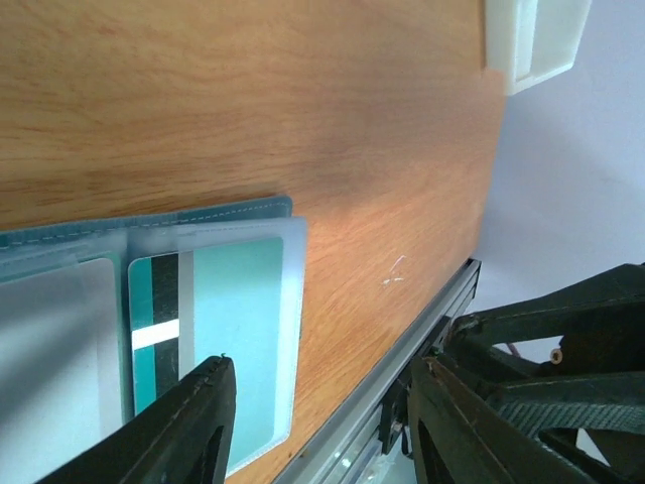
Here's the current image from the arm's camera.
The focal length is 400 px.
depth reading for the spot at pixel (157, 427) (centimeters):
6.2
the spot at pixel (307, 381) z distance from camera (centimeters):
22.5
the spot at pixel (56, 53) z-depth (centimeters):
8.5
